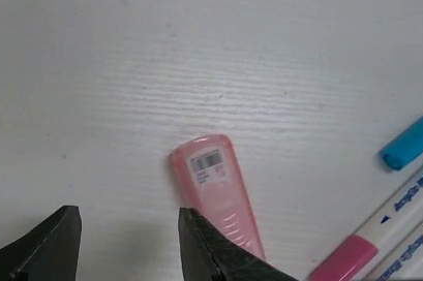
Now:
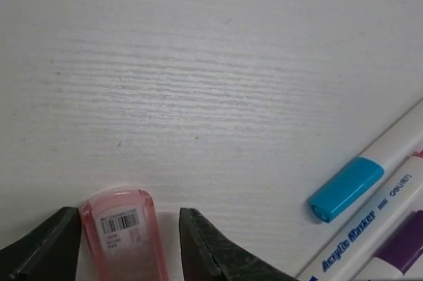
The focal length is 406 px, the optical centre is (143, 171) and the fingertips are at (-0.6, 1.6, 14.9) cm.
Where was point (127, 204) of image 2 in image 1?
[211, 146]
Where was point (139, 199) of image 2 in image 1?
[220, 142]
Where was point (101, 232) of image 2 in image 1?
[192, 171]
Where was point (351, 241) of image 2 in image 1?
[420, 186]
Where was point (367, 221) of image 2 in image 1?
out of view
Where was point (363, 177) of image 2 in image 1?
out of view
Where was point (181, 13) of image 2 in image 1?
out of view
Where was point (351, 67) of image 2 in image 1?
[421, 37]
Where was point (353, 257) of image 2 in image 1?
out of view
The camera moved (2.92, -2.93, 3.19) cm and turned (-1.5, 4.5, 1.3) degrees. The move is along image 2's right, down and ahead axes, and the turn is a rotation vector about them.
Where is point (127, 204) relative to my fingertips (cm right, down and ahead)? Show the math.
Same point in image 1: (211, 146)
Lens distortion: small
Corrected for the turn = (211, 146) rotated by (1.5, -4.5, -1.3) degrees = (178, 134)
Parallax in y = 134 - 204 = -70 px
Pixels from centre = 134 - 171 = -37 px
Depth = (focal length * move down - pixels from centre * move ahead) / parallax = (406 * (-2.93) - (-37) * 3.19) / (-70) = (-1189.58 - (-118.03)) / (-70) = -1071.55 / (-70) = 15.3 cm
Right of the camera = (x - centre x) * depth / focal length = (127 - 143) * 15.3 / 406 = -0.6 cm
Down from the camera = (y - centre y) * depth / focal length = (204 - 171) * 15.3 / 406 = 1.2 cm
Offset = (right, down, depth) - fingertips = (-0.6, 1.2, 15.3) - (-0.6, 1.6, 14.9) = (0.0, -0.4, 0.4) cm
Is that point where the fingertips would close? yes
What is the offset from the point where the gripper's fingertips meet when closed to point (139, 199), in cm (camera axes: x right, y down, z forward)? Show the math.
Same point in image 1: (220, 142)
Lens distortion: small
Corrected for the turn = (220, 142) rotated by (1.5, -4.5, -1.3) degrees = (187, 130)
Parallax in y = 130 - 199 = -69 px
Pixels from centre = 130 - 171 = -41 px
Depth = (focal length * move down - pixels from centre * move ahead) / parallax = (406 * (-2.93) - (-41) * 3.19) / (-69) = (-1189.58 - (-130.79)) / (-69) = -1058.79 / (-69) = 15.3 cm
Right of the camera = (x - centre x) * depth / focal length = (139 - 143) * 15.3 / 406 = -0.2 cm
Down from the camera = (y - centre y) * depth / focal length = (199 - 171) * 15.3 / 406 = 1.1 cm
Offset = (right, down, depth) - fingertips = (-0.2, 1.1, 15.3) - (-0.6, 1.6, 14.9) = (0.4, -0.5, 0.4) cm
Is that point where the fingertips would close? maybe
